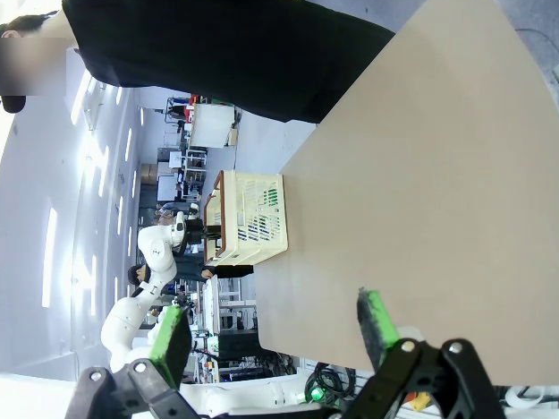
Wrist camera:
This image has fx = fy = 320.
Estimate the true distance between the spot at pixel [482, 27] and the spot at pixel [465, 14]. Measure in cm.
4.3cm.
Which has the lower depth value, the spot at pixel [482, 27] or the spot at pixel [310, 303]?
The spot at pixel [482, 27].
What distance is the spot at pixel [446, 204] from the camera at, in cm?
42.9cm.
